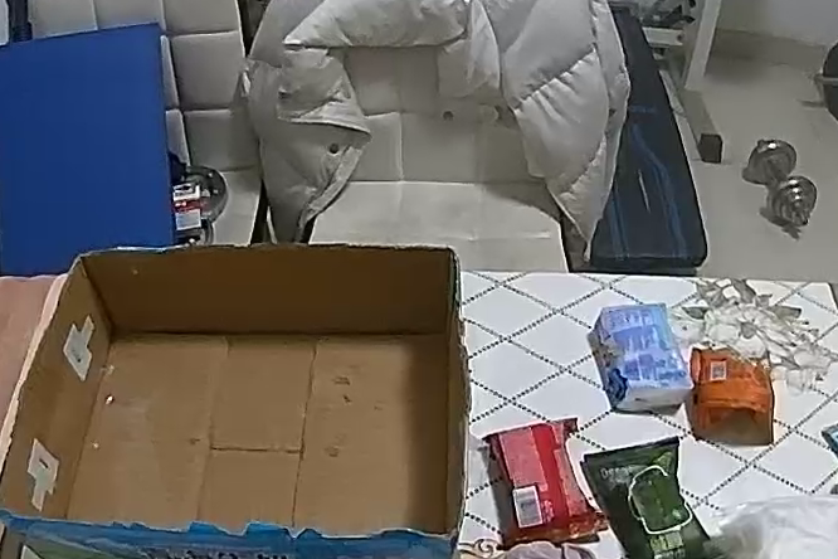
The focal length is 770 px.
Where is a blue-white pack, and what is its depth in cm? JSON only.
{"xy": [638, 354], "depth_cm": 65.6}
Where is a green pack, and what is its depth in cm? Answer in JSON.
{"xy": [652, 508], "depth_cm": 57.1}
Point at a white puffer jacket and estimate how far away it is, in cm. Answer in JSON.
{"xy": [556, 56], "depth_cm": 106.1}
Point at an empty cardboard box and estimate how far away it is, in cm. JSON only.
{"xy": [240, 416], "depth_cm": 64.2}
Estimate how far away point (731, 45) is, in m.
2.300
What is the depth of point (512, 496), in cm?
60.4
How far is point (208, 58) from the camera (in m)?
1.147
